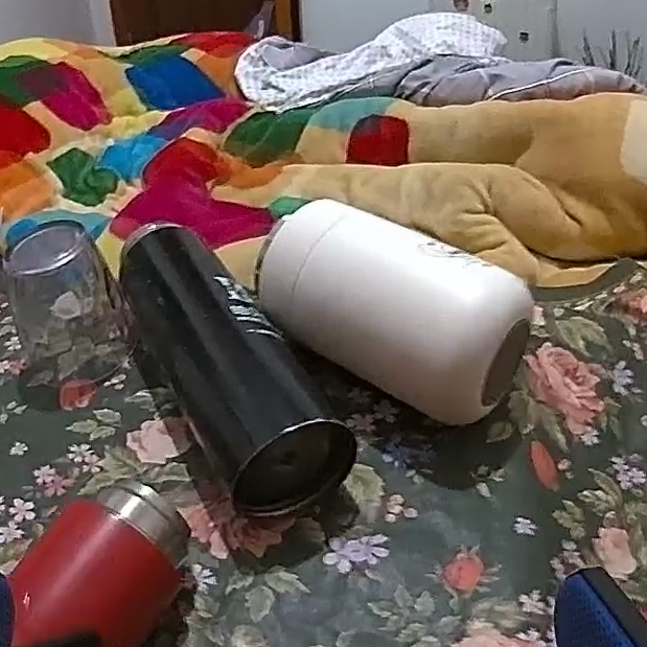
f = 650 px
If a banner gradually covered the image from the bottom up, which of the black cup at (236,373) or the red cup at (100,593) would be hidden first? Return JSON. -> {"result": "the red cup"}
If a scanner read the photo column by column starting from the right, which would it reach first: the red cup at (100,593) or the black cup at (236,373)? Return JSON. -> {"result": "the black cup"}
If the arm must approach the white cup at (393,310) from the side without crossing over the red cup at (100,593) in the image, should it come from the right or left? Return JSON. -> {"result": "right"}
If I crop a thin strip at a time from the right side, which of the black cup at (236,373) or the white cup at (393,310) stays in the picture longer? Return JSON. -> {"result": "the black cup"}
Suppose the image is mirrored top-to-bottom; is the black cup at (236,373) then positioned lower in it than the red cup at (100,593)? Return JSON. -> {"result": "yes"}
